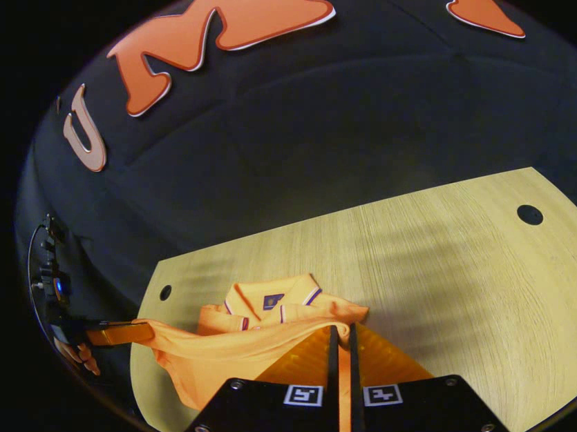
Relative to the camera, pixel (221, 257) sits at a depth of 49.6 centimeters.
The Euclidean distance from pixel (221, 257) to pixel (474, 194) measures 55.3 centimeters.
The camera sees pixel (452, 266) at a depth of 22.6 centimeters.
Comparing pixel (343, 253) and pixel (295, 221), the more distant object is pixel (295, 221).
